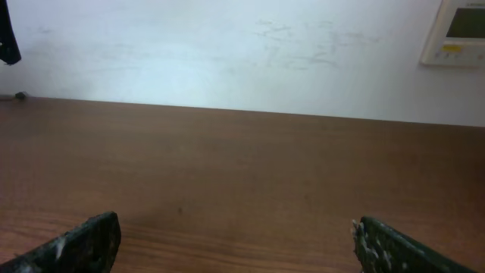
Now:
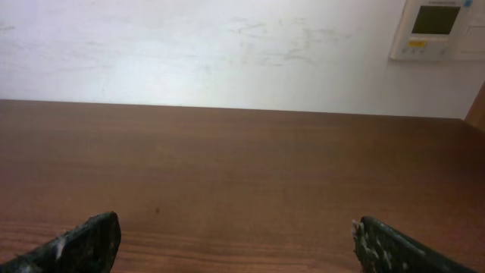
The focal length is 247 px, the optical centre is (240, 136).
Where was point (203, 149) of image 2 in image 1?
[225, 150]
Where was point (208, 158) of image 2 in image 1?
[229, 160]
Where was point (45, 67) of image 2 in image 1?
[78, 68]
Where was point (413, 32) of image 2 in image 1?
[447, 35]
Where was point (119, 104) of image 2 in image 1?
[144, 104]
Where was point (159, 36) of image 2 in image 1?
[185, 39]
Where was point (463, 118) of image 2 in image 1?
out of view
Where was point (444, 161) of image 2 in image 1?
[480, 174]
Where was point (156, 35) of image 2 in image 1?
[182, 38]
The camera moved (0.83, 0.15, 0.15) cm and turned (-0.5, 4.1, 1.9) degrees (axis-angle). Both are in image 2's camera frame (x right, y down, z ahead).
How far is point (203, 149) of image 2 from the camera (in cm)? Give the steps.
In image 1: (225, 150)
Lens distortion: small
Corrected for the turn = (225, 150) rotated by (0.5, -4.1, -1.9) degrees = (208, 149)
Disparity in x = 208 - 203 = 5 px, too small to triangulate
Depth: about 45.6 cm
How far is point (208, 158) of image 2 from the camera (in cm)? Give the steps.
In image 1: (229, 160)
Lens distortion: small
Corrected for the turn = (229, 160) rotated by (0.5, -4.1, -1.9) degrees = (212, 159)
Disparity in x = 212 - 208 = 4 px, too small to triangulate
Depth: about 42.9 cm
